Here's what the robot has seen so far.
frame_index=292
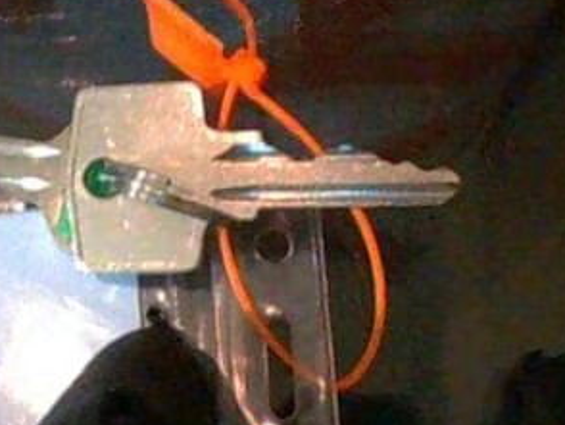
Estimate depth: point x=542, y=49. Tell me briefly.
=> The camera is separated from point x=542, y=49 by 11.7 cm.
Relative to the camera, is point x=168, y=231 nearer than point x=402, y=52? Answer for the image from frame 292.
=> Yes
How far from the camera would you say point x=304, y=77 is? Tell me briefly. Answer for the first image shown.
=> The range from the camera to point x=304, y=77 is 11.8 cm.
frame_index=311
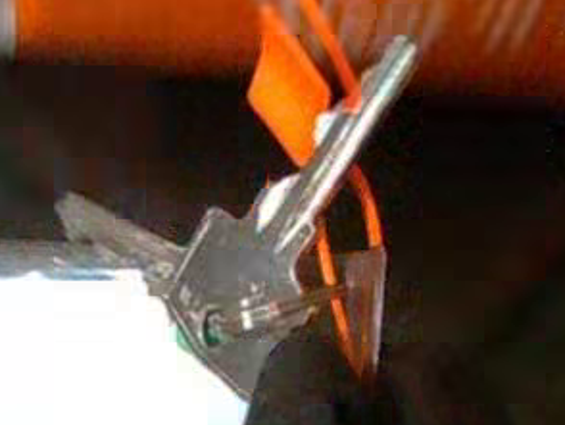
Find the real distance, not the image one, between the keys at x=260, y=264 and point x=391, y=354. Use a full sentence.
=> As the crow flies, the keys at x=260, y=264 to point x=391, y=354 is 2.4 cm.
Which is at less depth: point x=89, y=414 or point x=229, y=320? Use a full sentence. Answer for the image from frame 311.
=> Checking point x=89, y=414 against point x=229, y=320, the one with less depth is point x=229, y=320.
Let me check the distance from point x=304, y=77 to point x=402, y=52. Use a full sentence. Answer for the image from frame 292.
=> Measured in 3D, the distance from point x=304, y=77 to point x=402, y=52 is 1.5 cm.
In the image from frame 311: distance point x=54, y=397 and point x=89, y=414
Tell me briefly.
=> The 3D distance between point x=54, y=397 and point x=89, y=414 comes to 0.7 cm.
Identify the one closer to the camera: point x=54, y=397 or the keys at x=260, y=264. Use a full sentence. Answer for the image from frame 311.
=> Comparing how far point x=54, y=397 and the keys at x=260, y=264 are from the camera, the nearer is the keys at x=260, y=264.
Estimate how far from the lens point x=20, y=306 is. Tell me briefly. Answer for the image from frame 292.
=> The distance from the camera to point x=20, y=306 is 10.6 cm.
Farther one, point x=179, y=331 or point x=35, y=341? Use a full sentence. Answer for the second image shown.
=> Comparing how far point x=179, y=331 and point x=35, y=341 are from the camera, the farther is point x=35, y=341.
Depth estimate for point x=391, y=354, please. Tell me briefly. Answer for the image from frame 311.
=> Point x=391, y=354 is at a depth of 8.7 cm.
